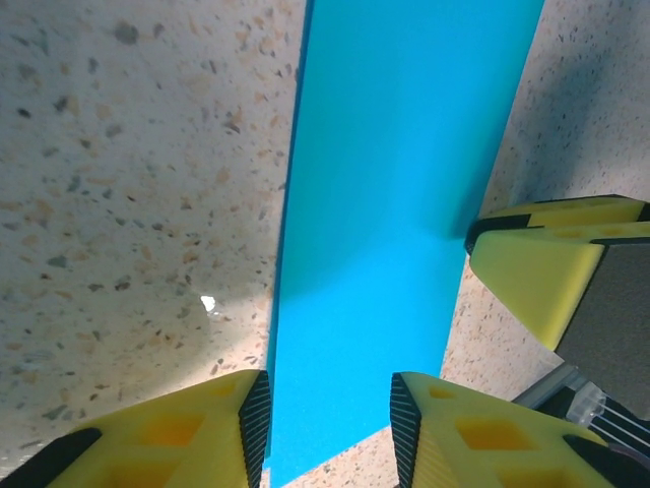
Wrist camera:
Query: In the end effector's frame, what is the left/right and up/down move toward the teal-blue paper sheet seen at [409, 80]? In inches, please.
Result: You'd move 0.8 inches to the right and 2.5 inches up.
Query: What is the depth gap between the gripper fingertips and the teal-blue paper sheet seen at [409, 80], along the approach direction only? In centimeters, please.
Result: It's 5.2 centimeters.
